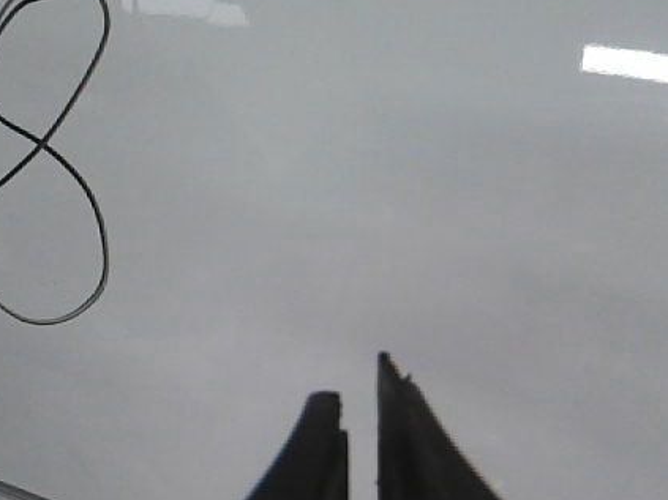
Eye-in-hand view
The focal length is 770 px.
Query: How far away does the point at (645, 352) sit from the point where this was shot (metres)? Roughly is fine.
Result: From where the picture was taken, the point at (645, 352) is about 0.29 metres away.
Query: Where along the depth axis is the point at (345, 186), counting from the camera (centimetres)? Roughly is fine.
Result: The z-distance from the camera to the point at (345, 186) is 33 centimetres.
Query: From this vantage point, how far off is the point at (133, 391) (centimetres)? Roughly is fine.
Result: The distance between the lens and the point at (133, 391) is 39 centimetres.
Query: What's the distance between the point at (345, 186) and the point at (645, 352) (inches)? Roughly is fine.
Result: As the crow flies, the point at (345, 186) to the point at (645, 352) is 5 inches.
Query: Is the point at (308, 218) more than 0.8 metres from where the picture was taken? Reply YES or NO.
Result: NO
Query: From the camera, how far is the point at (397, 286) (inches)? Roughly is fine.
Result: The estimated depth of the point at (397, 286) from the camera is 13 inches.
